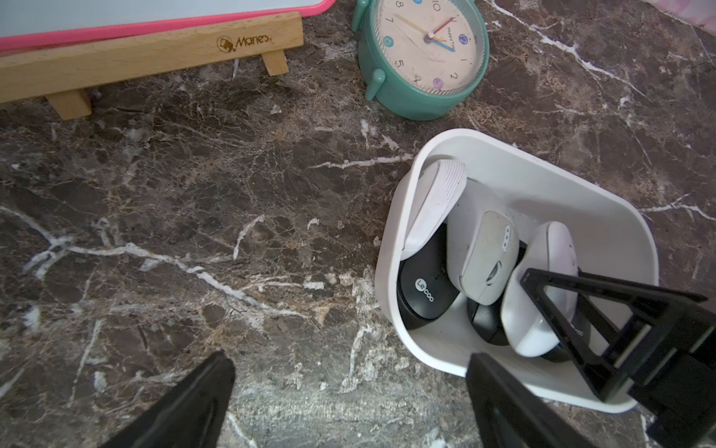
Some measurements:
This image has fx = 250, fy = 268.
Estimate the distance between the camera and the spot at pixel (57, 246). Use inches. 7.0
Estimate the distance between the camera and the spot at pixel (126, 329). Use inches. 7.1
Estimate the distance between the camera and the box at pixel (391, 240). Use inches. 7.1
Estimate the distance between the camera and the wooden easel at pixel (147, 50). Use inches. 6.1
Estimate the distance between the camera and the black Lecoo mouse at pixel (422, 290). Use inches. 7.9
Estimate the distance between the camera and the spot at pixel (64, 409). Use inches. 6.6
